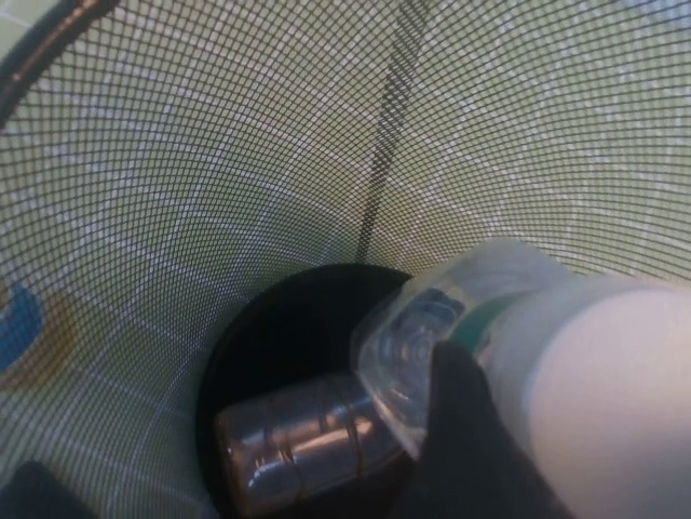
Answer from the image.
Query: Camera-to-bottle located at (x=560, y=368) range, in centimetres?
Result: About 9.2 centimetres
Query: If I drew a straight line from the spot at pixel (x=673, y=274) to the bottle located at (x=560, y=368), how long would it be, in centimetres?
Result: About 40.5 centimetres
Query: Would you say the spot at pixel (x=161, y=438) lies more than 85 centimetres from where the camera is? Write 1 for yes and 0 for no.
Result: 0
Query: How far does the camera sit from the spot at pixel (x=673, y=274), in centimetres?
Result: About 44.8 centimetres
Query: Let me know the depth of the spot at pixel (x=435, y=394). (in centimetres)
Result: About 9.6 centimetres
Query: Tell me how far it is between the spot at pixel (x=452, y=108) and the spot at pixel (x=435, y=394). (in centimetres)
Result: About 42.2 centimetres
